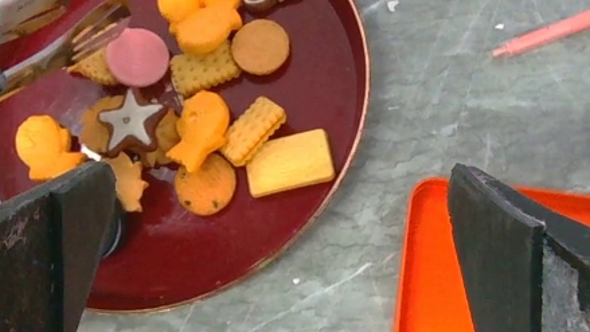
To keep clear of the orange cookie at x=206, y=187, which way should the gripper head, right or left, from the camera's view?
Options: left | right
right
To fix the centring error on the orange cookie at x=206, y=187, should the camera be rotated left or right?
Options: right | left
left
